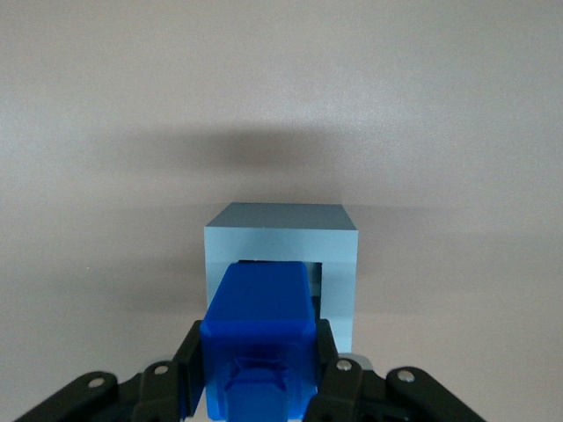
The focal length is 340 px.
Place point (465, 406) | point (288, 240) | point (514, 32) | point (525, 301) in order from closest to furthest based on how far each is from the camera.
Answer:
1. point (465, 406)
2. point (288, 240)
3. point (514, 32)
4. point (525, 301)

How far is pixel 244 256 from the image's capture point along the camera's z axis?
0.674 feet

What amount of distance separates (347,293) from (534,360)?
0.711 ft

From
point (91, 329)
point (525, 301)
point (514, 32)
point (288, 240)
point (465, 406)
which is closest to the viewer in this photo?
point (465, 406)

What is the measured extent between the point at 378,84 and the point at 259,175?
4.51 inches

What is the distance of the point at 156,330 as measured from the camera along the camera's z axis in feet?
1.00

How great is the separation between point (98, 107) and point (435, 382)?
11.40 inches

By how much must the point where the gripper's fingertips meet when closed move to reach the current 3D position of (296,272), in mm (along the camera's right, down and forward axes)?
(16, -20, 31)

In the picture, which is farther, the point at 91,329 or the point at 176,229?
the point at 91,329

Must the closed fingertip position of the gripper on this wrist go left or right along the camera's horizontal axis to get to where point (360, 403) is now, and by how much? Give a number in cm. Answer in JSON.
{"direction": "right", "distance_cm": 3.0}

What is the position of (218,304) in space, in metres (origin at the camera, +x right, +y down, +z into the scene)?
(-0.030, 0.042, 0.151)

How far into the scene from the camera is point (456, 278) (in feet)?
0.93

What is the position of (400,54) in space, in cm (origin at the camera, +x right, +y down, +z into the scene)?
(8.6, -11.8, 25.1)

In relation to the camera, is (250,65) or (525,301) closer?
(250,65)

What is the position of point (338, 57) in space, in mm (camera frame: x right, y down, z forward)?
(40, -116, 253)

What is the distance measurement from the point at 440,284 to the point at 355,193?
0.11 meters

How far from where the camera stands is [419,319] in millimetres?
292

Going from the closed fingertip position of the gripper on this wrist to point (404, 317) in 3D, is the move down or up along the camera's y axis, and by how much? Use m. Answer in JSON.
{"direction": "down", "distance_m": 0.039}

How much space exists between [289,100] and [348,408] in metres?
0.23

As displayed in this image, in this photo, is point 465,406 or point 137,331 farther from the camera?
point 137,331

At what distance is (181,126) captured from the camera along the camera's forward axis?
0.27 m

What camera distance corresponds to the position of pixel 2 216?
290mm

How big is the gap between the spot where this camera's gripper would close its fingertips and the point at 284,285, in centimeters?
2.4

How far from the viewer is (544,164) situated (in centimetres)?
26.3

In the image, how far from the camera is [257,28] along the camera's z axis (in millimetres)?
252

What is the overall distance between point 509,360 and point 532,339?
0.088ft

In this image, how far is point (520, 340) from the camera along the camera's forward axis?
0.29 meters
